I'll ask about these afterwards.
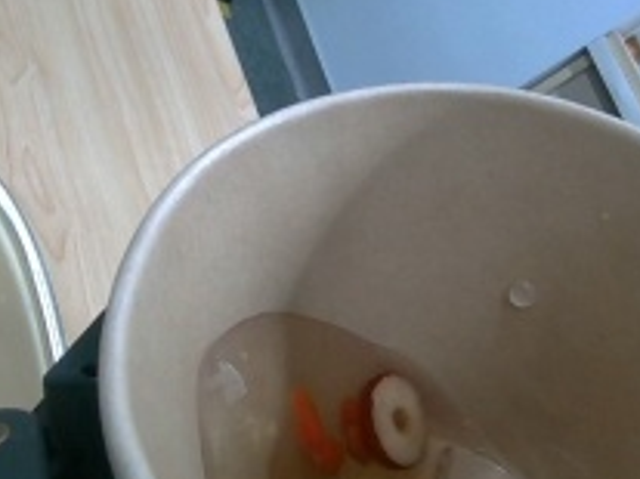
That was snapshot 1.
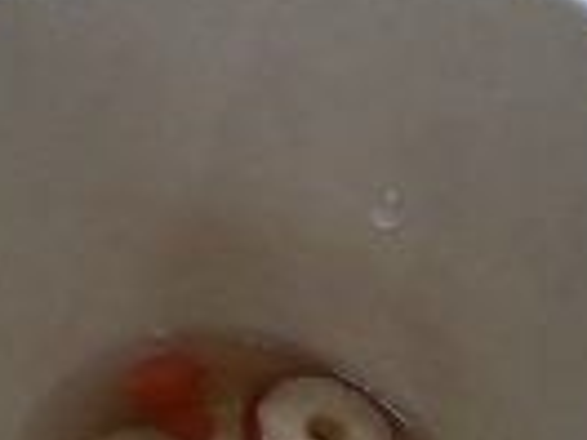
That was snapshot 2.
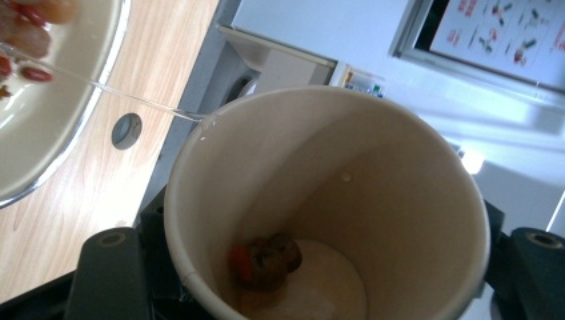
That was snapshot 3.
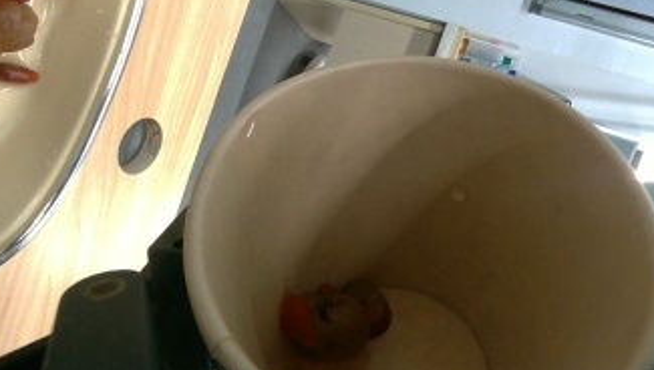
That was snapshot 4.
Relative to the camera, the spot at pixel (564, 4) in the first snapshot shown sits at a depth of one hundred thirty-seven centimetres.
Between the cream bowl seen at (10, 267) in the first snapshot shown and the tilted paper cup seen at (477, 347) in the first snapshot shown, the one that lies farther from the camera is the cream bowl.
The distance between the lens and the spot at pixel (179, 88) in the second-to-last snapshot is forty-three centimetres.
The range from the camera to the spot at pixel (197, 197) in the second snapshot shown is twelve centimetres.
